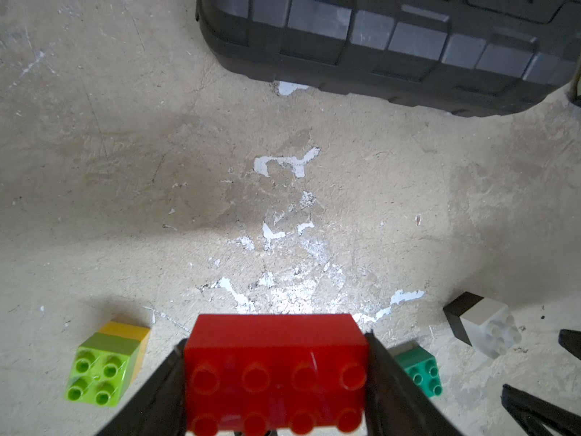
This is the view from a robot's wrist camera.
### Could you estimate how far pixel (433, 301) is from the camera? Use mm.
approx. 245 millimeters

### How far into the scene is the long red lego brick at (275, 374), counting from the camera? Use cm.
approx. 8 centimeters

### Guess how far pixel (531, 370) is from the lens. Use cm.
approx. 27 centimeters

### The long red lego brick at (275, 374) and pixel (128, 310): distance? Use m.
approx. 0.17 meters

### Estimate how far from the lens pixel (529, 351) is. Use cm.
approx. 27 centimeters

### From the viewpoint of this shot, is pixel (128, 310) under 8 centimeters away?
nope

